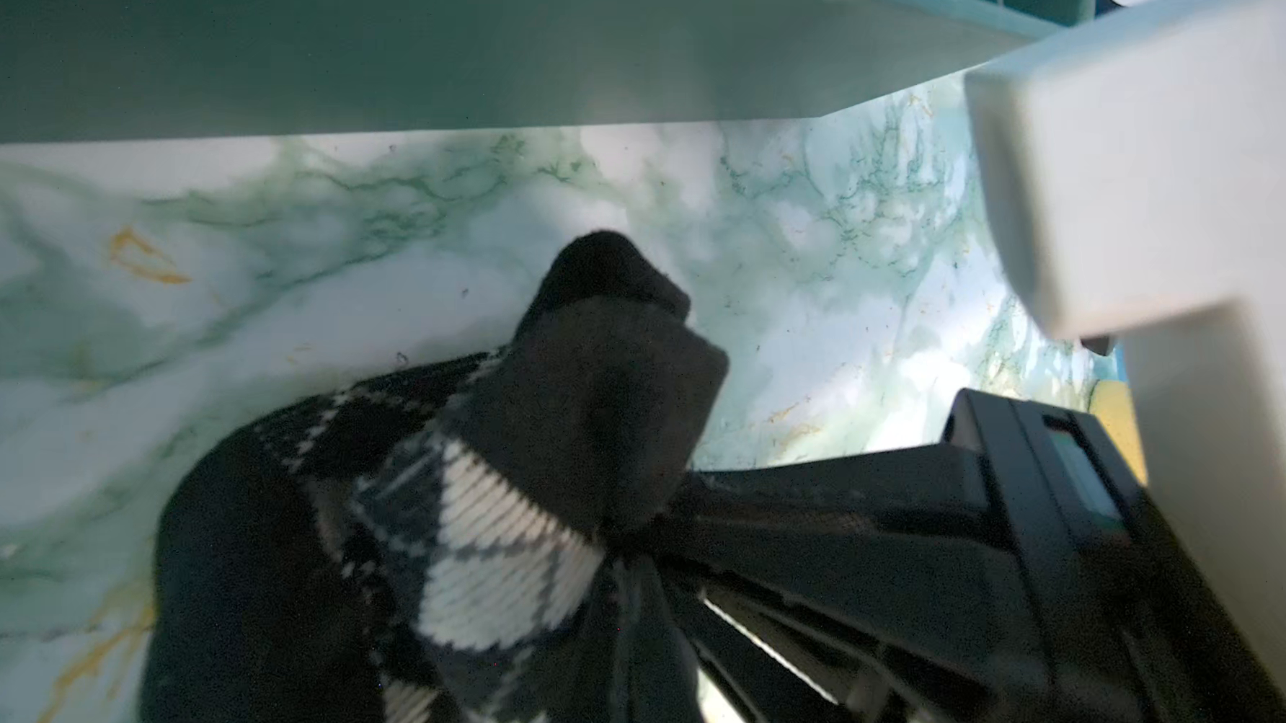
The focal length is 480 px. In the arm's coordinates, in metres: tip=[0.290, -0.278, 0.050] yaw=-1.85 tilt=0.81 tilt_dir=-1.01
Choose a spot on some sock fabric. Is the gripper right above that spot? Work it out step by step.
Sock fabric: at (501, 514)
Where the gripper would land: (532, 526)
Gap right in the image ≈ -0.030 m
Gap up in the image ≈ 0.021 m
Image right, in the arm's axes = (cos(yaw), sin(yaw)) = (cos(-1.85), sin(-1.85)) = (-0.276, -0.961)
Image up, in the arm's axes = (-sin(yaw), cos(yaw)) = (0.961, -0.276)
Move = gap right × image right + gap up × image up = -0.030 × (-0.276, -0.961) + 0.021 × (0.961, -0.276) = (0.028, 0.023) m
New position = tip + move = (0.290, -0.278) + (0.028, 0.023) = (0.318, -0.255) m
Length of the move = √(0.028² + 0.023²) = 0.036 m
Lined up (within 0.02 m)? 0.036 ≥ 0.02, so no
